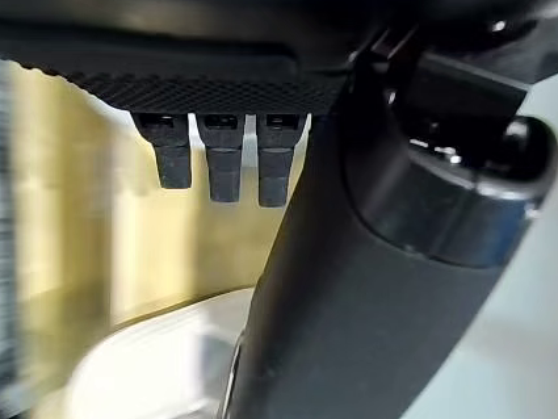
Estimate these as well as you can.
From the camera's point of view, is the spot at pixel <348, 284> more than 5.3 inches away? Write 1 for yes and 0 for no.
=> 0
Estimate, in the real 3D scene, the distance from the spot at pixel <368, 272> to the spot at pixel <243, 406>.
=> ~51 millimeters
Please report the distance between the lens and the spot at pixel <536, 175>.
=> ~53 millimeters
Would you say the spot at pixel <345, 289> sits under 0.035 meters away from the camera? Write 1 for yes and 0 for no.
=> 0
